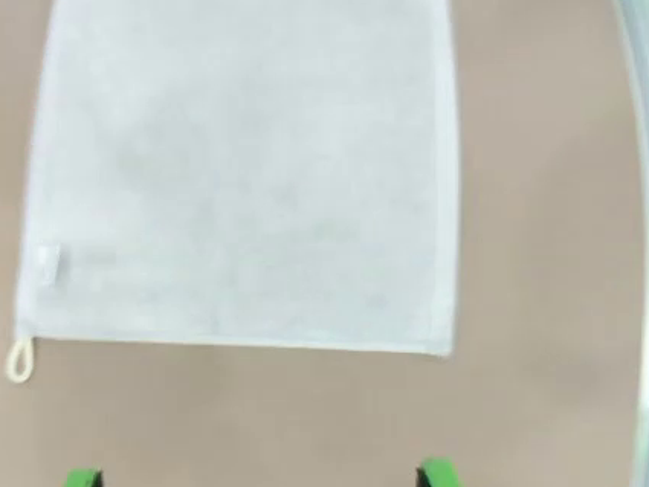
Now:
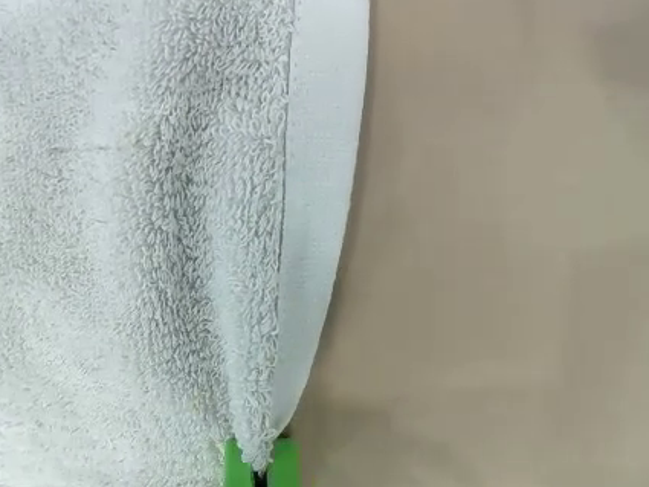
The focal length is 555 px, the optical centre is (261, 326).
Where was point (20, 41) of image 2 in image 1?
[338, 157]
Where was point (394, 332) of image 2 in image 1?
[464, 269]
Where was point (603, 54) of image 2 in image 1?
[531, 174]
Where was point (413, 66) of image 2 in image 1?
[467, 180]
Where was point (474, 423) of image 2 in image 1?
[497, 310]
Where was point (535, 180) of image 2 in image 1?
[509, 217]
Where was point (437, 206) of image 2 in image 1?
[477, 225]
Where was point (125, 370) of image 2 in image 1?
[366, 282]
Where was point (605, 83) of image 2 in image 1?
[532, 183]
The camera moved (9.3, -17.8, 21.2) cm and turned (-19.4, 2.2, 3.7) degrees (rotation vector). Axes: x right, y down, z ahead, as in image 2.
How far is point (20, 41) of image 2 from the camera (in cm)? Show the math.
Same point in image 1: (338, 157)
Lens distortion: too large to triangulate
Depth by eye ≈ 12.1 cm
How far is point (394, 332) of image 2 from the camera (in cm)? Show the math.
Same point in image 1: (464, 269)
Lens distortion: too large to triangulate
Depth by eye ≈ 14.2 cm
